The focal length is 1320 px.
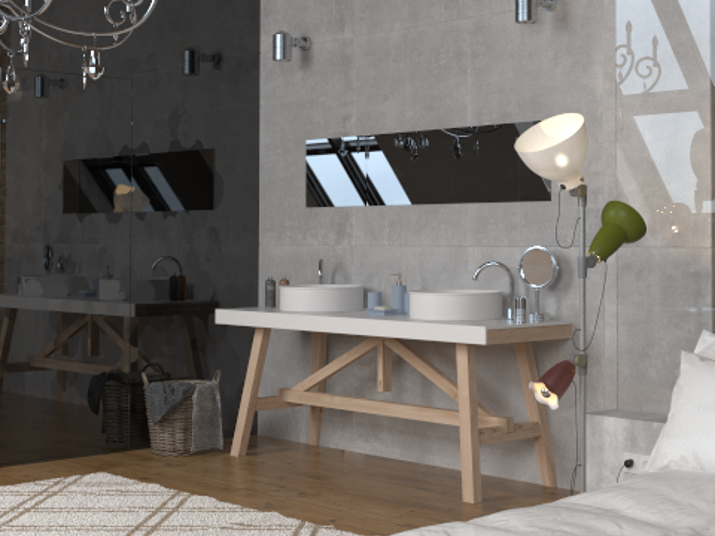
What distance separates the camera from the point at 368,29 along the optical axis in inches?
277

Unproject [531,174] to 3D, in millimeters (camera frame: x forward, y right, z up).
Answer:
(6142, 813, 436)

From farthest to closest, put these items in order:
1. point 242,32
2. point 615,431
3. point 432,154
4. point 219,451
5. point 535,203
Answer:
1. point 242,32
2. point 219,451
3. point 432,154
4. point 535,203
5. point 615,431

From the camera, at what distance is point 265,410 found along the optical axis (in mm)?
7772

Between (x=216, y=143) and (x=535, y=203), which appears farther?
(x=216, y=143)

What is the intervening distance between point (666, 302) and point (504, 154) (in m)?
1.68

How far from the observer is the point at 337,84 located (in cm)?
724

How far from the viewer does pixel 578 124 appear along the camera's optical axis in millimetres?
4575

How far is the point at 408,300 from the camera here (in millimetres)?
6520

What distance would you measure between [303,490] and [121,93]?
247 cm

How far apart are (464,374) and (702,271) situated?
147 cm

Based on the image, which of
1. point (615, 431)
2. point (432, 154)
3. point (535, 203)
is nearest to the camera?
point (615, 431)

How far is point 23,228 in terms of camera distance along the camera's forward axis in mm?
6880

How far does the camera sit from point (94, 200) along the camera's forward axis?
281 inches

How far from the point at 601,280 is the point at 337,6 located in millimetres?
2372

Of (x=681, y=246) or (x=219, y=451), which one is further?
(x=219, y=451)

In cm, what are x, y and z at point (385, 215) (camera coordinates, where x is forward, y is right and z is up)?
(695, 15, 28)

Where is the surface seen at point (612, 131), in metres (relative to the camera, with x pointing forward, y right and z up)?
(5.77, 1.13, 0.60)

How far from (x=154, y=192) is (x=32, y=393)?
4.09 feet

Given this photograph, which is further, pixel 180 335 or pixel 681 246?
pixel 180 335

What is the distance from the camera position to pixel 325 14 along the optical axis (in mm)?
7316

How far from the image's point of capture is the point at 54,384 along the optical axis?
7014 mm

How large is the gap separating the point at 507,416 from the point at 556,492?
1.63ft
